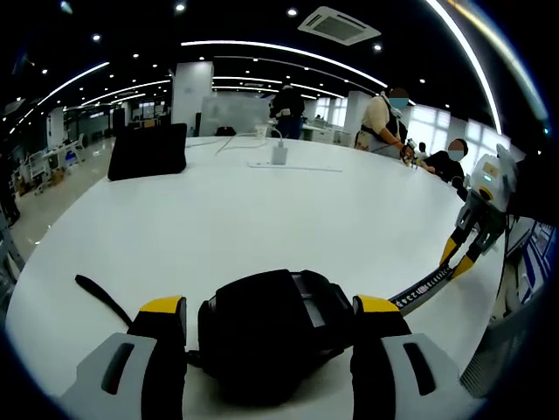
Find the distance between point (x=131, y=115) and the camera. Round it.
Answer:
3.88 m or so.
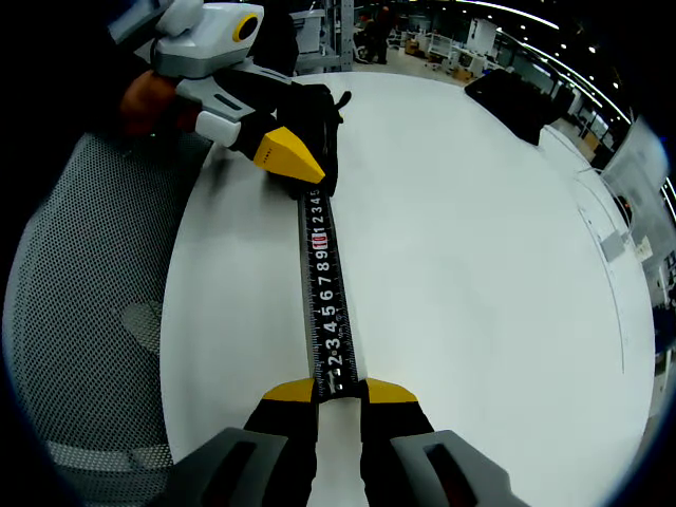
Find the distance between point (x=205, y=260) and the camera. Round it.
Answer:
0.16 m or so.
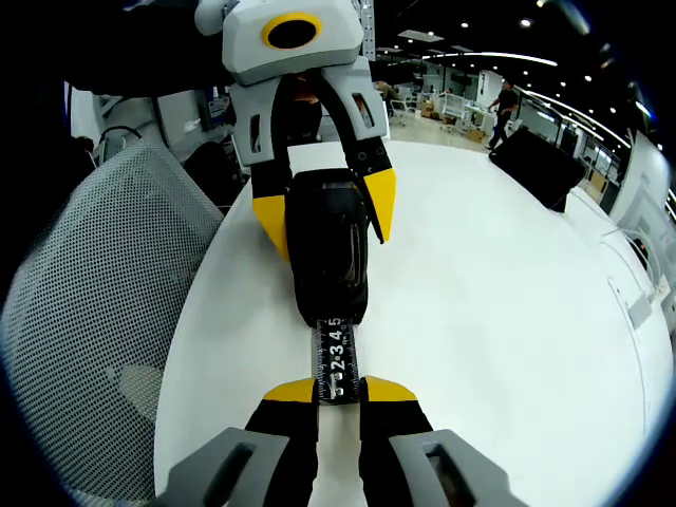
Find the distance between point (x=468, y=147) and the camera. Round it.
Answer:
2.51 m or so.
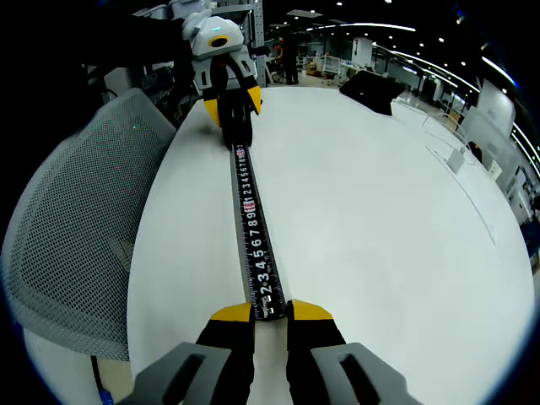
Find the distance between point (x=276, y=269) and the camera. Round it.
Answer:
0.14 m or so.
